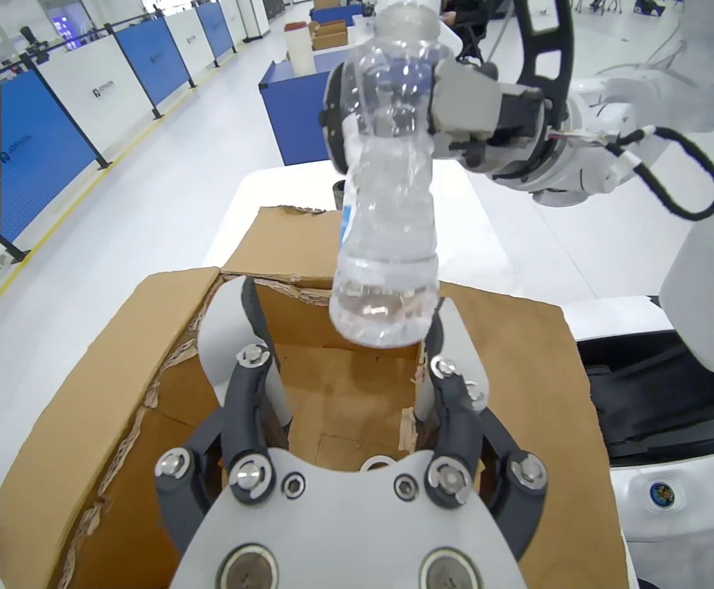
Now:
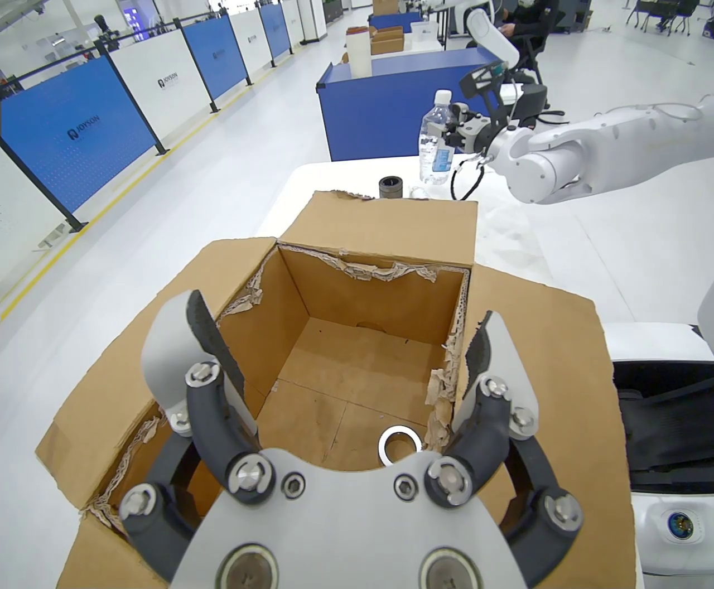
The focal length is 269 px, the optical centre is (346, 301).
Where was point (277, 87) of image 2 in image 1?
[222, 88]
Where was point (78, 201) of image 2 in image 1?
[17, 228]
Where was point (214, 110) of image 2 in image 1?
[157, 116]
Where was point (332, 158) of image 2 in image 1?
[285, 162]
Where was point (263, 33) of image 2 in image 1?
[203, 32]
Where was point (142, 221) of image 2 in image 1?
[89, 243]
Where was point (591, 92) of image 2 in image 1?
hidden
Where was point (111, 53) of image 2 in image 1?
[40, 66]
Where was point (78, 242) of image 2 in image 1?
[22, 273]
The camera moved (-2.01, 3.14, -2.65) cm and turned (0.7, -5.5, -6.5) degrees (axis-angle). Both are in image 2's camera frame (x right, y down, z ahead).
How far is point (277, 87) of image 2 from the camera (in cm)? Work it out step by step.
Match in image 1: (222, 88)
Lens distortion: too large to triangulate
Depth by eye ≈ 410.7 cm
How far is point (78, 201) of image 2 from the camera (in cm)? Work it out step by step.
Match in image 1: (17, 228)
Lens distortion: too large to triangulate
Depth by eye ≈ 215.8 cm
